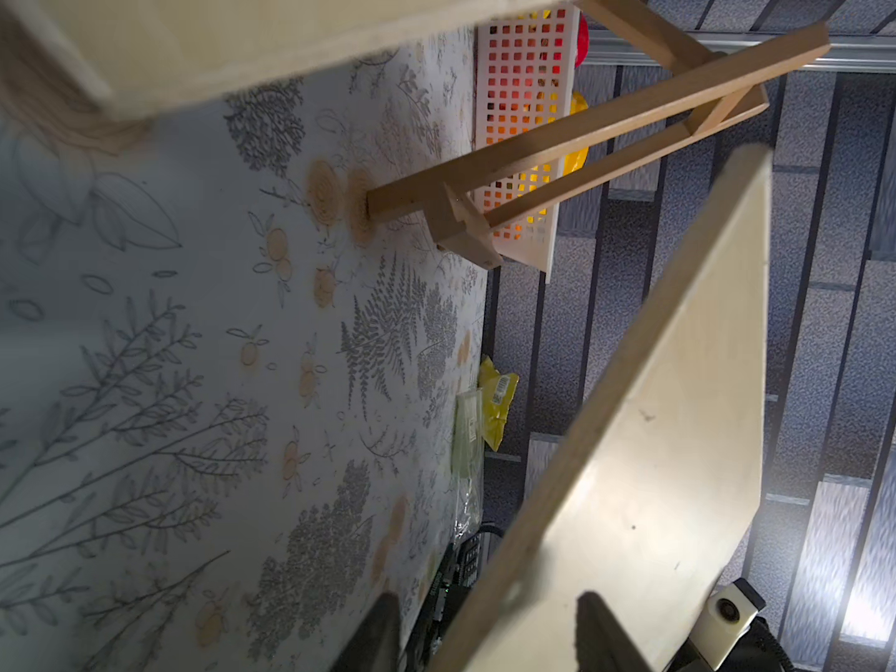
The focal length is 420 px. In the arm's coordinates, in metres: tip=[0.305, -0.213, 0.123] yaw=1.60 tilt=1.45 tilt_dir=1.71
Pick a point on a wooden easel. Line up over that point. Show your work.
Wooden easel: pixel (713, 87)
Going straight down, the gripper lands at: (87, 567)
Error right in the picture: about 0.199 m
Error up in the picture: about 0.132 m
Picture right, in the arm's axes = (cos(yaw), sin(yaw)) = (cos(1.60), sin(1.60)) = (-0.029, 1.000)
Picture up, in the arm's axes = (-sin(yaw), cos(yaw)) = (-1.000, -0.029)
Move = error right * picture right + error up * picture up = 0.199 * (-0.029, 1.000) + 0.132 * (-1.000, -0.029) = (-0.138, 0.195) m
Target = tip + move = (0.305, -0.213) + (-0.138, 0.195) = (0.167, -0.018) m
Distance to move = sqrt((-0.138)^2 + 0.195^2) = 0.239 m
Lined up before the move (within 0.02 m)? 0.239 >= 0.02, so no
